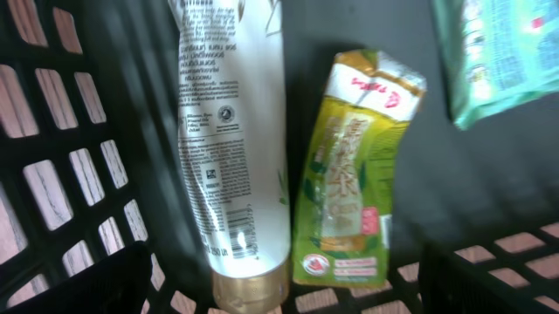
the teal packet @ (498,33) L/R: right
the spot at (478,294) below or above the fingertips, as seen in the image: below
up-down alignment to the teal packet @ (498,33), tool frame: up by 6.6 cm
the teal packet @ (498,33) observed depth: 16.5 cm
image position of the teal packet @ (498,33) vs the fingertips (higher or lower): higher
